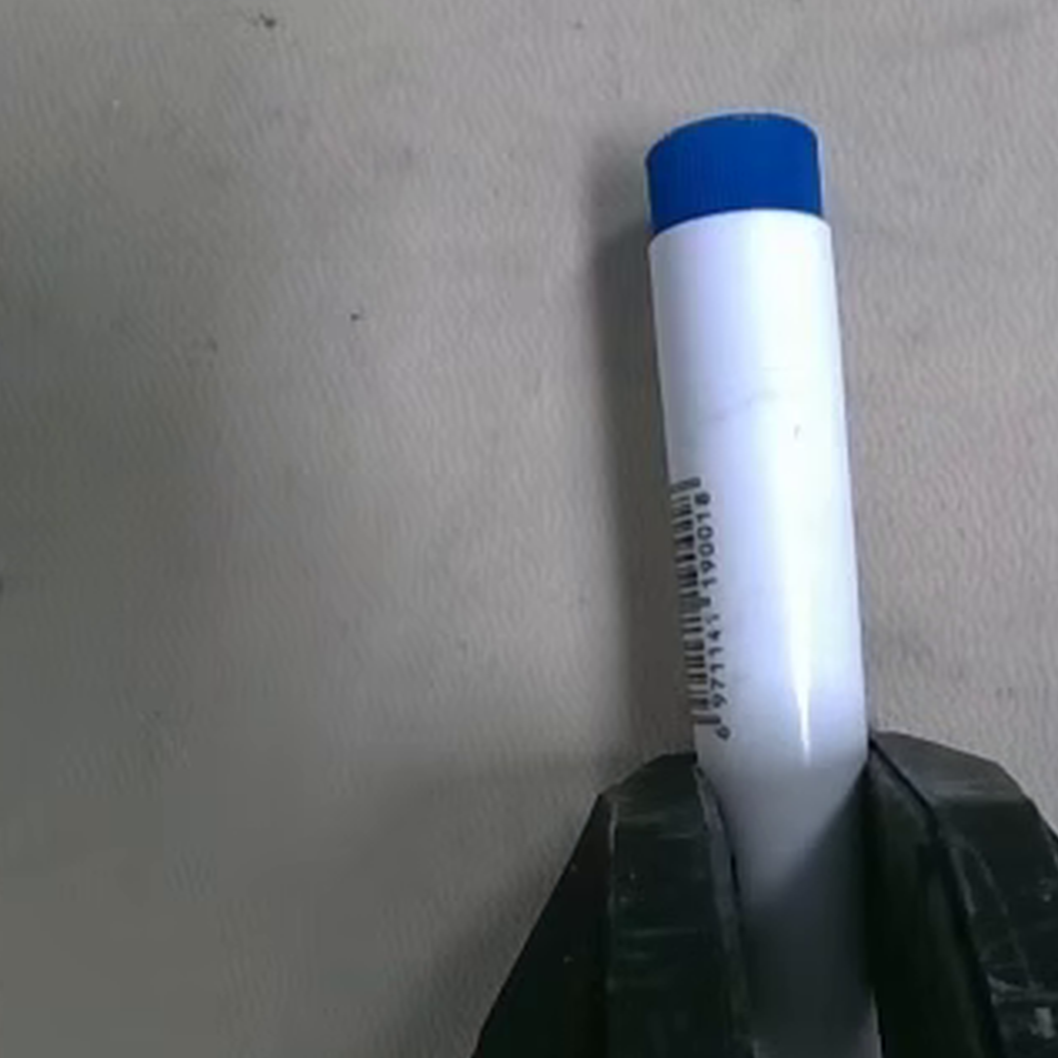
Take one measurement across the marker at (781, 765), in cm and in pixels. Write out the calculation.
Physical size ≈ 1.1 cm
Endpoints: (702, 771), (865, 759)
Size in the image = √((865 − 702)² + (771 − 759)²) = 163 px
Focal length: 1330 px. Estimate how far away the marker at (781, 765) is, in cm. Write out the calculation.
Distance = focal length × physical size / size in the image = 1330 × 1.1 / 163 = 9.0 cm
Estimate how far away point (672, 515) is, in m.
0.101
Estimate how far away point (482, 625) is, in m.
0.109
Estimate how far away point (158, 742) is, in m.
0.110
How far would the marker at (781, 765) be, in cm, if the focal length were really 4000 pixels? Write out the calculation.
Distance = focal length × physical size / size in the image = 4000 × 1.1 / 163 = 27.0 cm
